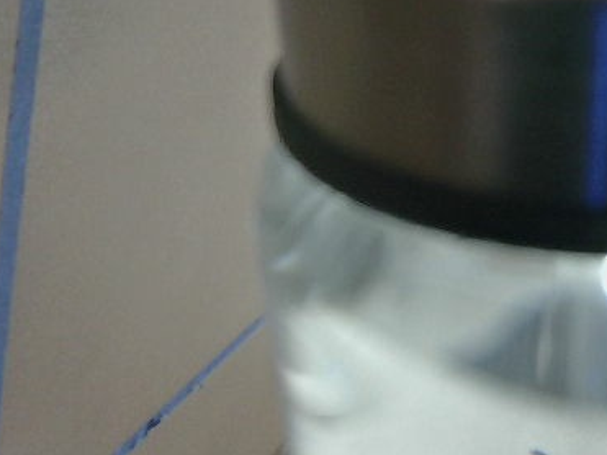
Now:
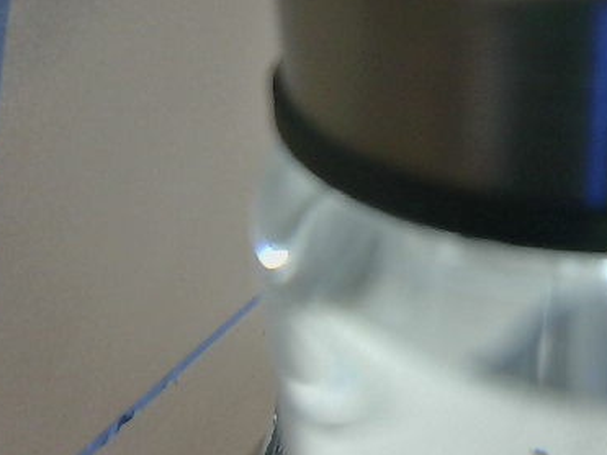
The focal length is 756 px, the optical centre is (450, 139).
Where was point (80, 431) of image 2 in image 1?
[110, 436]
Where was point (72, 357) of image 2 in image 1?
[102, 364]
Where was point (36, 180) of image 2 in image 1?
[68, 192]
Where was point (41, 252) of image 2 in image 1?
[73, 262]
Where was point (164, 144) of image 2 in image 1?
[189, 153]
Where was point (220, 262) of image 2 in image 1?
[242, 267]
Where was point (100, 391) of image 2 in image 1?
[129, 397]
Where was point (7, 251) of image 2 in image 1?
[40, 262]
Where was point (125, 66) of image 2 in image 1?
[152, 77]
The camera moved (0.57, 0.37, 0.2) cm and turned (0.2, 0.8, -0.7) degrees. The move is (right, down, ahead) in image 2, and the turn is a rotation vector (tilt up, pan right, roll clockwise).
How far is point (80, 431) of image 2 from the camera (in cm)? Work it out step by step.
Same point in image 1: (110, 436)
Lens distortion: small
With the camera's turn undone = (110, 436) rotated by (-0.2, -0.8, 0.7) degrees = (93, 437)
Parallax in x = 93 - 80 = 13 px
Pixels from centre = 93 - 450 = -357 px
Depth = (focal length * move right - pixels from centre * move ahead) / parallax = (756 * 0.57 - (-357) * 0.2) / 13 = (430.92 - (-71.4)) / 13 = 502.32 / 13 = 38.6 cm
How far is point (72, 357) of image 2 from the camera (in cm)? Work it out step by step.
Same point in image 1: (102, 364)
Lens distortion: small
With the camera's turn undone = (102, 364) rotated by (-0.2, -0.8, 0.7) degrees = (86, 364)
Parallax in x = 86 - 72 = 14 px
Pixels from centre = 86 - 450 = -364 px
Depth = (focal length * move right - pixels from centre * move ahead) / parallax = (756 * 0.57 - (-364) * 0.2) / 14 = (430.92 - (-72.8)) / 14 = 503.72 / 14 = 36.0 cm
